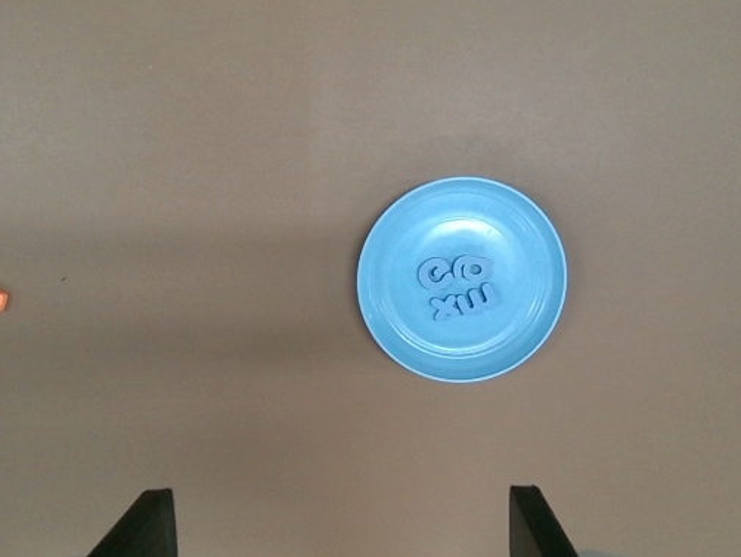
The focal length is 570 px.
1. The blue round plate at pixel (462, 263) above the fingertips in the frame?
Yes.
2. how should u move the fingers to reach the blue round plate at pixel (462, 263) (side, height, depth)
Shift 3.7in right, 1.5in up and 15.5in forward.
